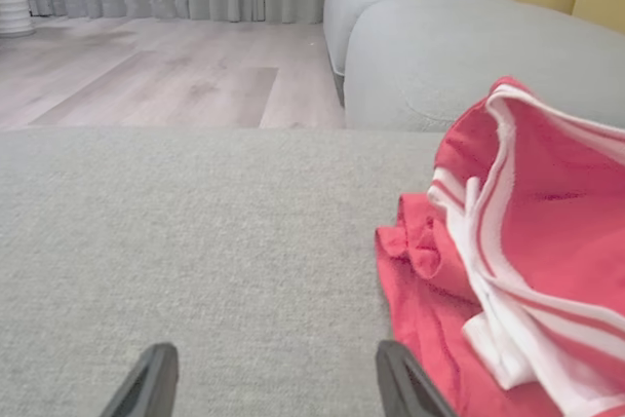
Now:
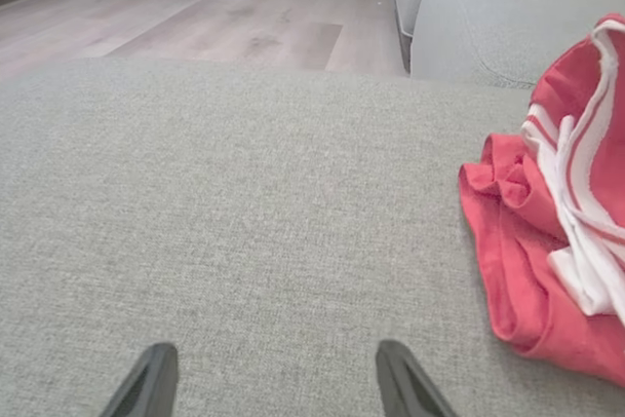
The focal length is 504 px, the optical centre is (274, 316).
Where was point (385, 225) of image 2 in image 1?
[302, 300]
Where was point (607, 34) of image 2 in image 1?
[501, 101]
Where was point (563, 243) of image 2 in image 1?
[479, 309]
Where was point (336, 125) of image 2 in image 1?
[254, 192]
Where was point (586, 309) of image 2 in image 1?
[503, 382]
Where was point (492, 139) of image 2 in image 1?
[404, 198]
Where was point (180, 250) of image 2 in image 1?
[90, 349]
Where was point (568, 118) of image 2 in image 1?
[473, 180]
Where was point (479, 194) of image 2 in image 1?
[394, 259]
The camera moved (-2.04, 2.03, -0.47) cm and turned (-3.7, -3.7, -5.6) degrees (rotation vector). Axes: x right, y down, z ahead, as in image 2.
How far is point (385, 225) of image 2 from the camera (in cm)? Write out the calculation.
Same point in image 1: (302, 300)
Lens distortion: small
Corrected for the turn = (302, 300) rotated by (3.7, 3.7, 5.6) degrees = (338, 272)
Parallax in x = 338 − 385 = -47 px
Pixels from centre = 338 − 274 = 64 px
Depth = (focal length × move right − pixels from centre × move ahead) / parallax = (504 × (-2.04) − 64 × (-0.47)) / (-47) = (-1028.16 − (-30.08)) / (-47) = -998.08 / (-47) = 21.2 cm
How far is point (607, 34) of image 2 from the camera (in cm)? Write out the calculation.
Same point in image 1: (501, 101)
Lens distortion: too large to triangulate
Estimated depth ≈ 18.2 cm
